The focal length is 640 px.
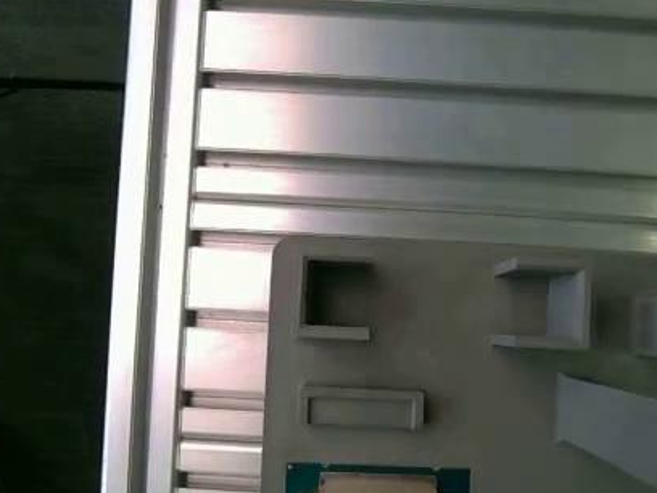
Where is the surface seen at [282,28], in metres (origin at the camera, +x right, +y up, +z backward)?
(-0.023, 0.109, -0.332)

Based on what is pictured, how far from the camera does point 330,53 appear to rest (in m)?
0.330

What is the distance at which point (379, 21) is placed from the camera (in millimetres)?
331

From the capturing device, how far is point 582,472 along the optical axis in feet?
0.980

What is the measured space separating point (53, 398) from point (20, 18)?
715mm

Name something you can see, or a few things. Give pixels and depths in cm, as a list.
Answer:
- grey tray [471,374]: 30.4 cm
- desk [501,116]: 32.5 cm

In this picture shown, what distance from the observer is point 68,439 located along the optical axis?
1136 mm

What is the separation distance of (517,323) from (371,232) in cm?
8.4

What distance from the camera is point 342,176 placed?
324mm

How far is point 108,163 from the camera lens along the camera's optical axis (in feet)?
3.933

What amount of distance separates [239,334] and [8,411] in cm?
102.1

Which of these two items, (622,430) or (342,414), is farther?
(342,414)

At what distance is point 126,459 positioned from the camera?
309mm

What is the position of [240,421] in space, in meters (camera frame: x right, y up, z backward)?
(-0.043, -0.087, -0.311)

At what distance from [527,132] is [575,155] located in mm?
27

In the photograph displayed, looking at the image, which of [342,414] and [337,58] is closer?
[342,414]

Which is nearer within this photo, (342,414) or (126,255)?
(342,414)

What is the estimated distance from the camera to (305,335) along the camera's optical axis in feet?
0.882
